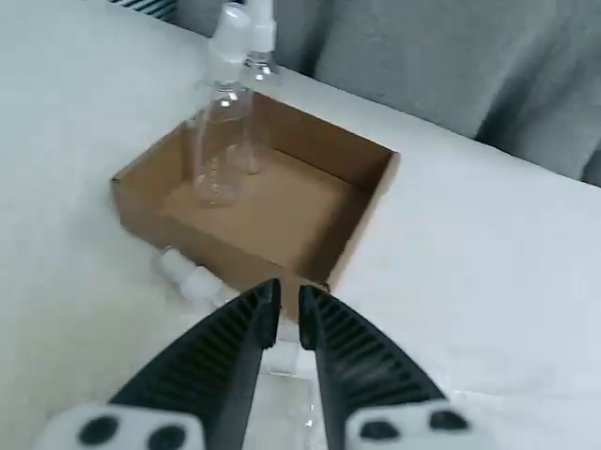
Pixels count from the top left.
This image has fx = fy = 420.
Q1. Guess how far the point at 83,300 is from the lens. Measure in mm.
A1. The camera is 269 millimetres from the point at 83,300.

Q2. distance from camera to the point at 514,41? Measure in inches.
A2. About 15.6 inches.

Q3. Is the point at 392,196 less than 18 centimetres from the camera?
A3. nope

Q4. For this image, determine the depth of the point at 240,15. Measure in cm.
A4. It's roughly 25.7 centimetres from the lens.

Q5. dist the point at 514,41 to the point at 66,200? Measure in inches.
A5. The distance is about 16.1 inches.

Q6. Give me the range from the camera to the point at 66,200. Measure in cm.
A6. 31.5 centimetres.

